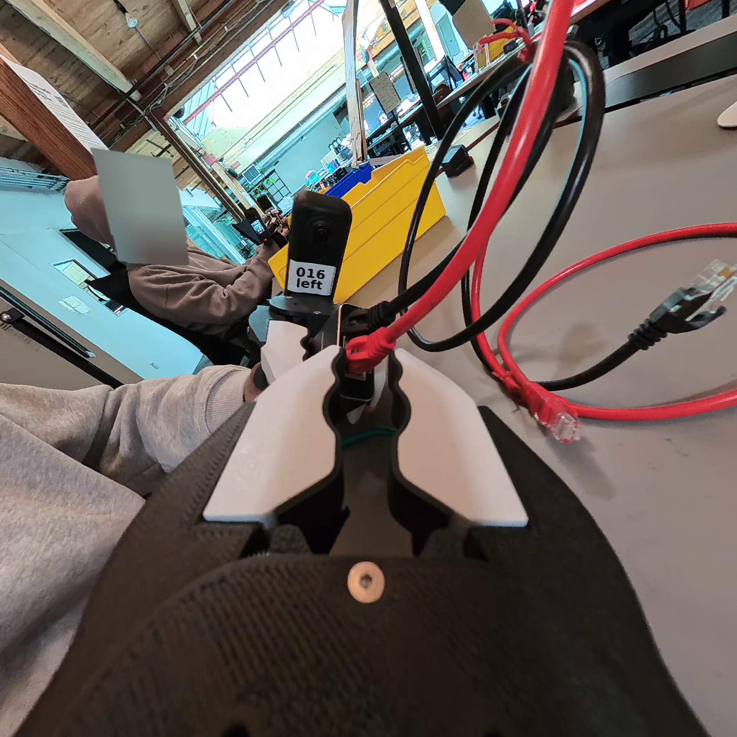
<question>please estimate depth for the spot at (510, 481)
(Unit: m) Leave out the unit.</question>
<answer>0.072</answer>
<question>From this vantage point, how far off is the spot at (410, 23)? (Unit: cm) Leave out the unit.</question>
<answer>450.6</answer>
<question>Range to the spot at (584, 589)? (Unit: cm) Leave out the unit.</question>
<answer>5.4</answer>
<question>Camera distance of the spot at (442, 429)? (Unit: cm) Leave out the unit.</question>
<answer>8.6</answer>
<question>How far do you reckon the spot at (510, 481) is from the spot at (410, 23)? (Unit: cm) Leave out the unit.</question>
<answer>674.3</answer>
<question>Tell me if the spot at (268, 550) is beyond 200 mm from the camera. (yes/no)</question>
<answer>No</answer>
